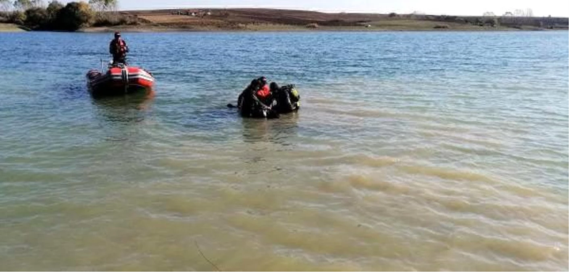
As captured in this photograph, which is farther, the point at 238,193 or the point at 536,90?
the point at 536,90

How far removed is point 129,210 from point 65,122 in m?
7.23

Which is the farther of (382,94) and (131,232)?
(382,94)

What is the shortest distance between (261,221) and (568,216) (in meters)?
4.31

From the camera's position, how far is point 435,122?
1327 cm

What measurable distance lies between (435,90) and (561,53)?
89.8ft

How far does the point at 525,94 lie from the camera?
18344mm

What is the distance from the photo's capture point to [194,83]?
21.8 m

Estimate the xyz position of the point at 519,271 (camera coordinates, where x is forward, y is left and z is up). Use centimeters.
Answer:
(555, -259, -150)

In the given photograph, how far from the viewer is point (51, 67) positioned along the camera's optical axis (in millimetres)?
27844

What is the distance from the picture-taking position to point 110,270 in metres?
5.49

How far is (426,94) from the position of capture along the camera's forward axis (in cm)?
1830

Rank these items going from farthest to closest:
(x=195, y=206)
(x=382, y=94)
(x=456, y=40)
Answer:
(x=456, y=40) > (x=382, y=94) > (x=195, y=206)

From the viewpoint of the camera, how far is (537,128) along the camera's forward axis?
1249 cm

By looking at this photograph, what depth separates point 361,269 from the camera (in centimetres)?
559

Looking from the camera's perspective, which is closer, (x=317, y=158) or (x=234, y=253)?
(x=234, y=253)

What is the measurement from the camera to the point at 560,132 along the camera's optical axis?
39.3ft

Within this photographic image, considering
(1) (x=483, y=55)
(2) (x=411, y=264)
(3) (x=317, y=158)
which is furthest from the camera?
(1) (x=483, y=55)

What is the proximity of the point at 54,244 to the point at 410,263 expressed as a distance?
4.23 meters

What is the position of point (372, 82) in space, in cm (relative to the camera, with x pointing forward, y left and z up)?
(2222, -386, 239)

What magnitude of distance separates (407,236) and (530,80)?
19.0 meters

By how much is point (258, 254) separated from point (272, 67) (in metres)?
23.9

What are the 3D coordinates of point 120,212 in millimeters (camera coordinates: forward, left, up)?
(7066, 2304, -1081)
